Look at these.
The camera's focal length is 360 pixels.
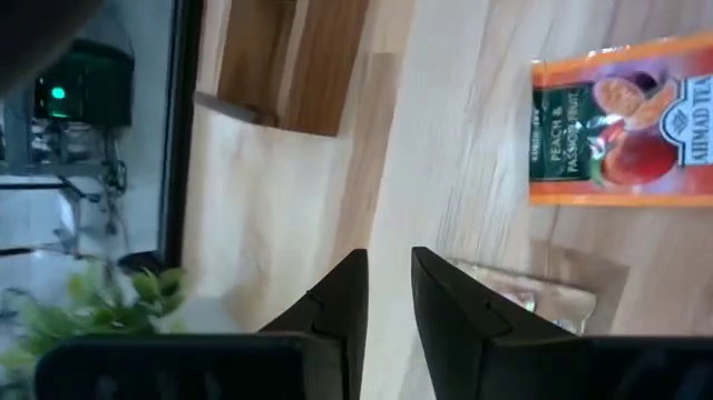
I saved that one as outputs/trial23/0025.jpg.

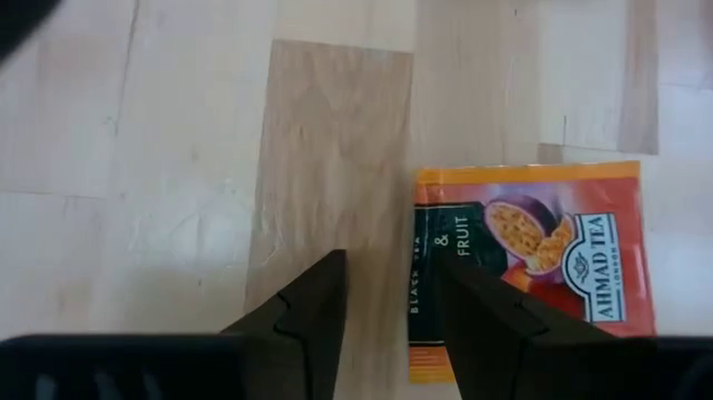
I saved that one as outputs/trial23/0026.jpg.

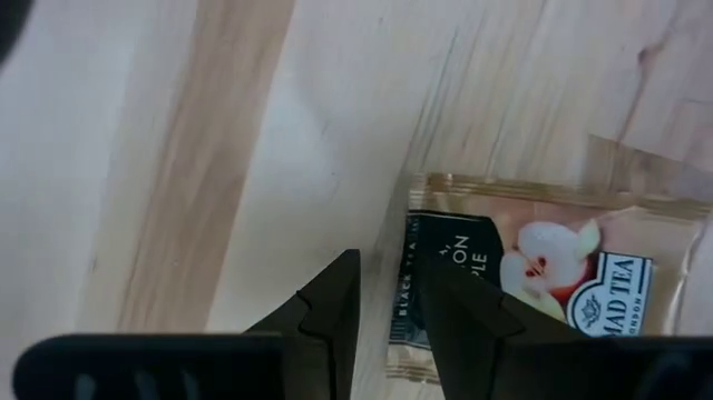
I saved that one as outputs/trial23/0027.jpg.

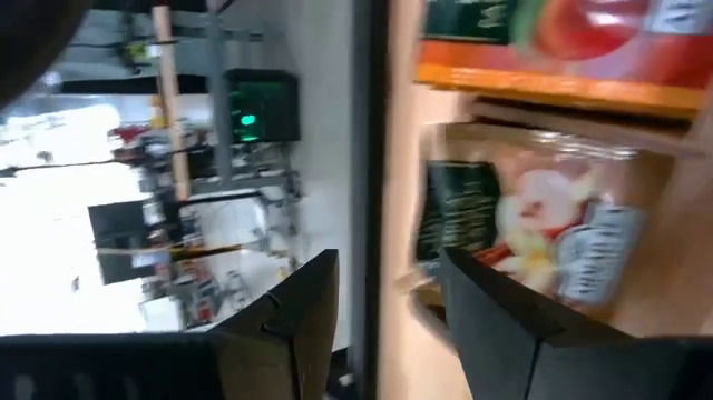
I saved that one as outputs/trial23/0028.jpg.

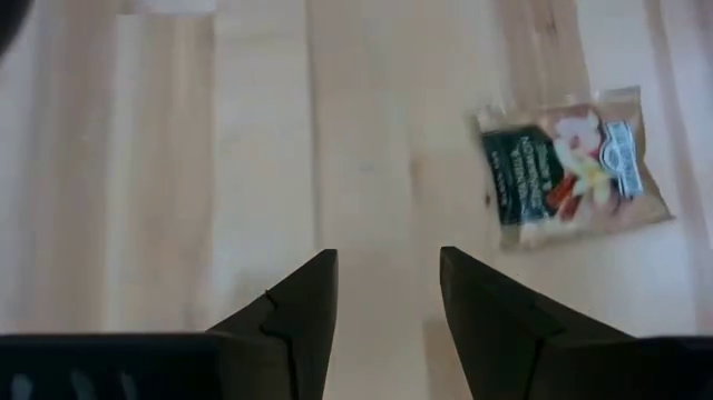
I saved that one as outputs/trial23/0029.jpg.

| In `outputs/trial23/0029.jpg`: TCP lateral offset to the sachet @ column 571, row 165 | right: 0.08 m |
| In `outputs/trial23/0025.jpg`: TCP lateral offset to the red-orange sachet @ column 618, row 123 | right: 0.10 m |
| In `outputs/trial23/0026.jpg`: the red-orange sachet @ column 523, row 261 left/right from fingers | right: 0.04 m |
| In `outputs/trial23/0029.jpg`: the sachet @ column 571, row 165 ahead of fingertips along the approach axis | 0.06 m |
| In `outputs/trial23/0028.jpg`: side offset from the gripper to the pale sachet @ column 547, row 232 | right: 0.05 m |
